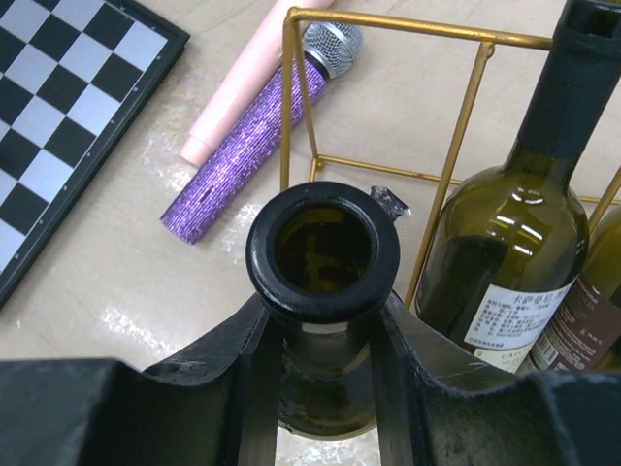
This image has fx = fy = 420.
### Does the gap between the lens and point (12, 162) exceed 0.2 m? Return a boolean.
True

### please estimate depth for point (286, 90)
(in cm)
19.9 cm

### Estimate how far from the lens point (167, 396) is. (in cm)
4.5 cm

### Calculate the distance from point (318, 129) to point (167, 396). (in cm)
36.3 cm

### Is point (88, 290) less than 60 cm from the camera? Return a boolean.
True

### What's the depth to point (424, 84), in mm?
388 mm

